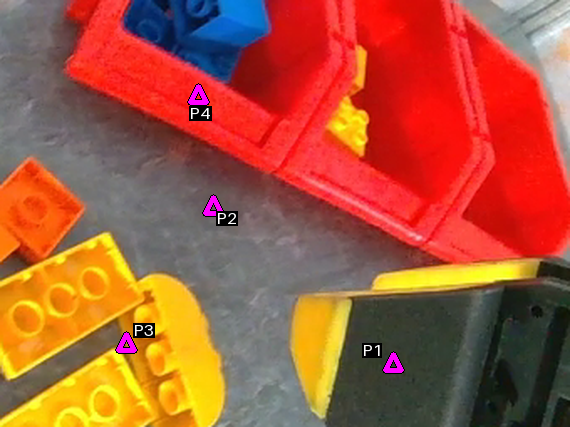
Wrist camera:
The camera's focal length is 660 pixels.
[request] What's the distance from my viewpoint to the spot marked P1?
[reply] Roughly 0.168m
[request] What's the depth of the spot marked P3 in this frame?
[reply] Roughly 0.275m
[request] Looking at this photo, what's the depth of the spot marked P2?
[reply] Roughly 0.343m
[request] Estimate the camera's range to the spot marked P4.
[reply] Roughly 0.307m
